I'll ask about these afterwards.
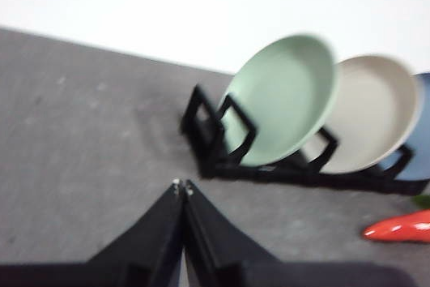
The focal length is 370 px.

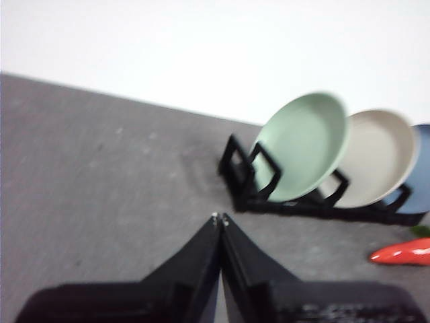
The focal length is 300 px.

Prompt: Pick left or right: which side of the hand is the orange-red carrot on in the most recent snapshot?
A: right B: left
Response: A

